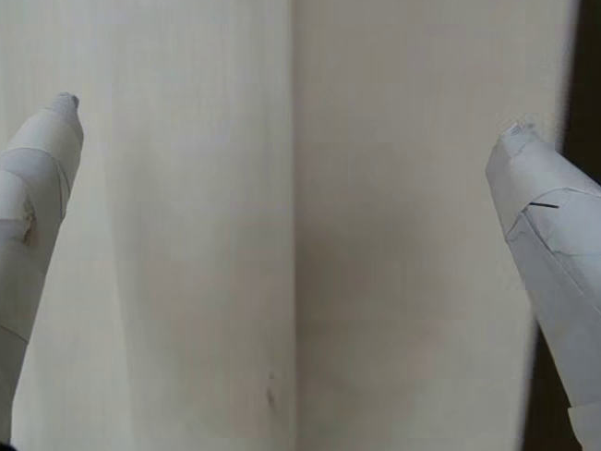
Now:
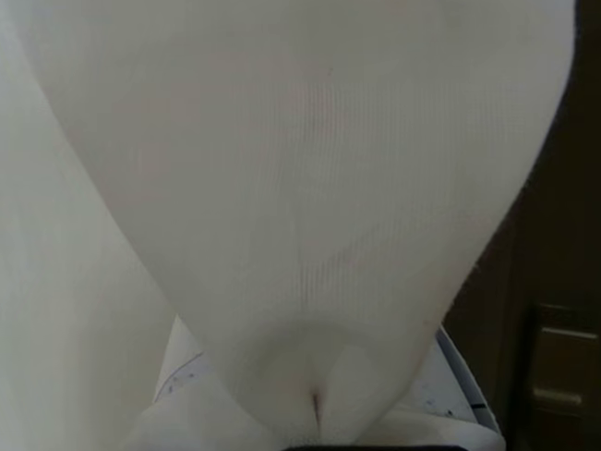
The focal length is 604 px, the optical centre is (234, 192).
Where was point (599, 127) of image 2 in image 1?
out of view
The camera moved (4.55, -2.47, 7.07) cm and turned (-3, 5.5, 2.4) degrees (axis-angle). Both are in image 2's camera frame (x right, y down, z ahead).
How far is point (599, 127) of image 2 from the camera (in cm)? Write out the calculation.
In image 1: out of view, so can't triangulate
Estimated depth ≈ 29.3 cm
